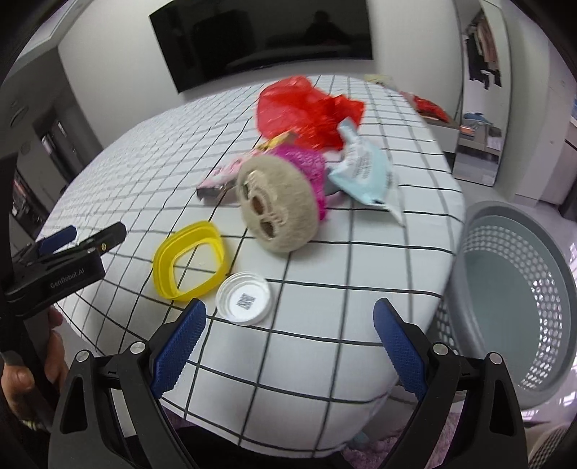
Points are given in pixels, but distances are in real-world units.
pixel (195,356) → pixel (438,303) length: 18.4 cm
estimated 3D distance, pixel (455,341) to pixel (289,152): 22.1 cm
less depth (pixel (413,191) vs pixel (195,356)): Pixel (195,356)
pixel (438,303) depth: 13.7 cm
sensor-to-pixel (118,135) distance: 165.6 cm
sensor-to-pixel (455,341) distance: 13.8 cm
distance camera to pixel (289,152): 18.1 cm
